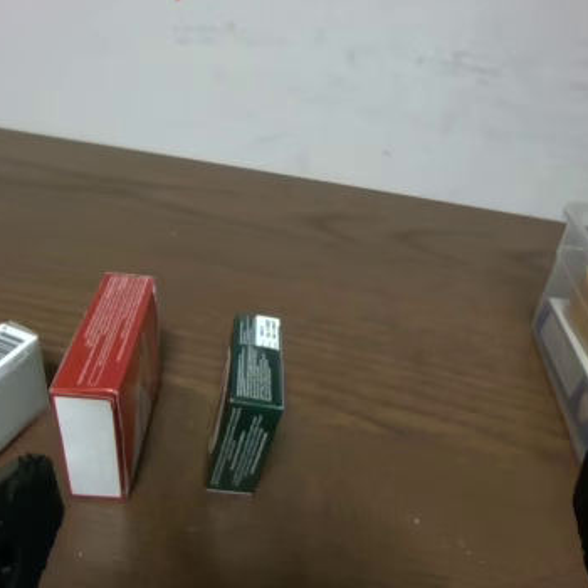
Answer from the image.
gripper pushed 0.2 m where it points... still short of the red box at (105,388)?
No
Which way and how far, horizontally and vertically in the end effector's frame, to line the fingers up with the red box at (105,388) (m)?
Left 0.081 m and down 0.063 m
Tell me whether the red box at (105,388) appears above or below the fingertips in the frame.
Above
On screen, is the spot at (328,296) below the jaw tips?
No
